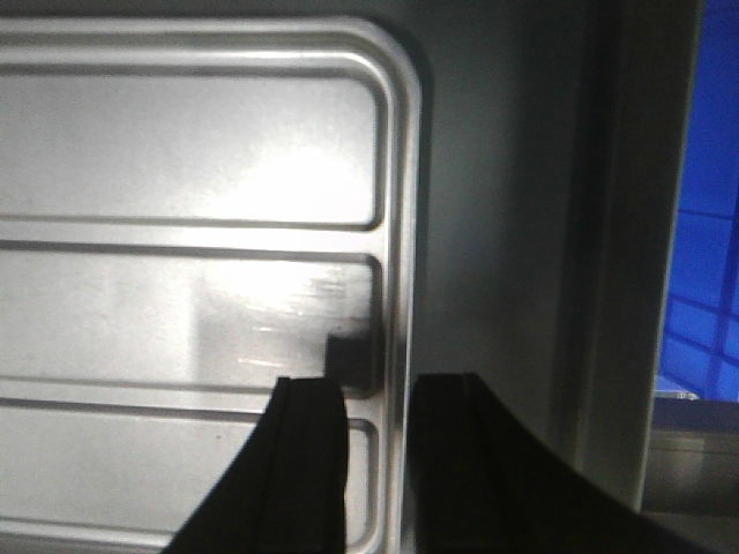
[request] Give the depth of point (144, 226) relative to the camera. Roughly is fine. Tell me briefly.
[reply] The depth of point (144, 226) is 6 inches.
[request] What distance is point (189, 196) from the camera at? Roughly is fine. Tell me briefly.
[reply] The camera's distance to point (189, 196) comes out to 6 inches.
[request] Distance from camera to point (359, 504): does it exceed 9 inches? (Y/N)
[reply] N
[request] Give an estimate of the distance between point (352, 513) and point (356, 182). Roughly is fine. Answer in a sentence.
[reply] Taking depth into account, point (352, 513) and point (356, 182) are 4 inches apart.
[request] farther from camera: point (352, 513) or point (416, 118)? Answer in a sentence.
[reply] Of point (352, 513) and point (416, 118), the one farther from the camera is point (352, 513).
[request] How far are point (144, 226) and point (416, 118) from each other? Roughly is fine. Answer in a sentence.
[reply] The segment joining point (144, 226) and point (416, 118) has a length of 3 inches.
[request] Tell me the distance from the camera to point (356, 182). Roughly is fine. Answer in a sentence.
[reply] From the look of it, point (356, 182) is 6 inches from the camera.
